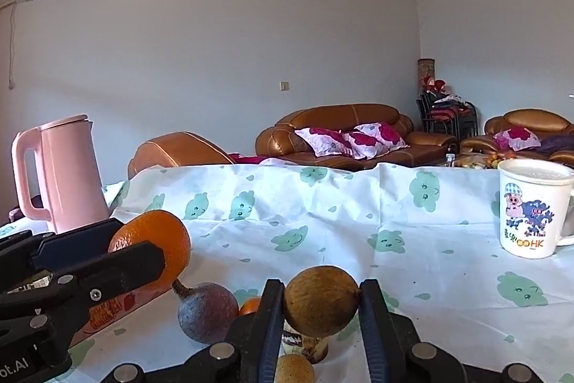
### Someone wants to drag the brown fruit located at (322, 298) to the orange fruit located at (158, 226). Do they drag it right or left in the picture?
left

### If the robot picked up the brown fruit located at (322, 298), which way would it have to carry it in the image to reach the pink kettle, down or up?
up

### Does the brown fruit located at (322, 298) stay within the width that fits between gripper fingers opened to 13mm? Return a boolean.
false

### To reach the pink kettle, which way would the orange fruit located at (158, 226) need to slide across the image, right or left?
left

